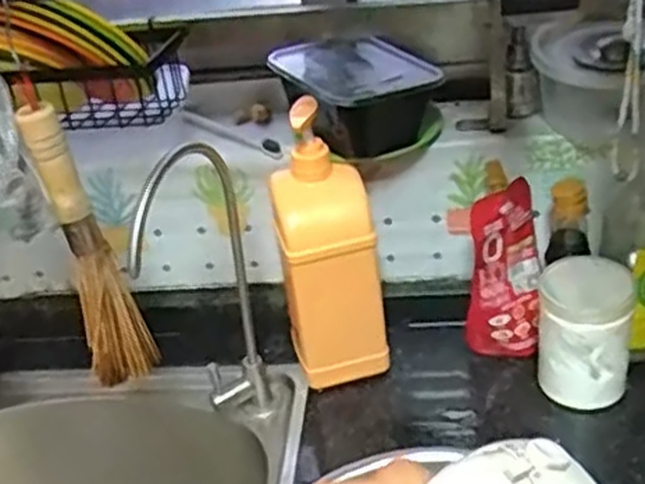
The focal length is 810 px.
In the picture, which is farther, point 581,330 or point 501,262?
point 501,262

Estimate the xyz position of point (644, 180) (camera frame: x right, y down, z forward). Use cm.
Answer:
(29.2, -5.6, 73.3)

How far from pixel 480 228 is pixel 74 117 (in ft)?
1.275

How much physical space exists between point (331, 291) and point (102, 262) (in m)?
0.214

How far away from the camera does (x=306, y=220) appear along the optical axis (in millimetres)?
745

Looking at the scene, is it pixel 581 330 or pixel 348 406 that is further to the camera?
pixel 348 406

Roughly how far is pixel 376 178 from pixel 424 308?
0.507 ft

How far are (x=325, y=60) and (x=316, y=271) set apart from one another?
222 mm

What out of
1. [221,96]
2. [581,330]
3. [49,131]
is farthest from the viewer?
[221,96]

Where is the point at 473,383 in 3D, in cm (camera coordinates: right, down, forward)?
(15.5, 14.5, 83.0)

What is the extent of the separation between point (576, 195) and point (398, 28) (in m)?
0.237

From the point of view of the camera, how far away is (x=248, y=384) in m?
0.807

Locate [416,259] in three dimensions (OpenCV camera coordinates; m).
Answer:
(0.102, 0.019, 0.877)

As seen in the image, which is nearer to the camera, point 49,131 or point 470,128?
point 49,131

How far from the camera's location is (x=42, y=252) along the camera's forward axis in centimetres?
90.2

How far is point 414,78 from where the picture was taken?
2.423 feet

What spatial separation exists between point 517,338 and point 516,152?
0.609 feet

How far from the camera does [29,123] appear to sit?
0.591 m

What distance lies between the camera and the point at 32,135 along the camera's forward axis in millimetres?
595

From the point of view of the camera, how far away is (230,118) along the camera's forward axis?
2.893 ft

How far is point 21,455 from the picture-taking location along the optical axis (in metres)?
0.909

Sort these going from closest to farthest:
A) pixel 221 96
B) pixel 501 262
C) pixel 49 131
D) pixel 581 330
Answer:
pixel 49 131 < pixel 581 330 < pixel 501 262 < pixel 221 96

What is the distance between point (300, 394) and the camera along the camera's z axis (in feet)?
2.677
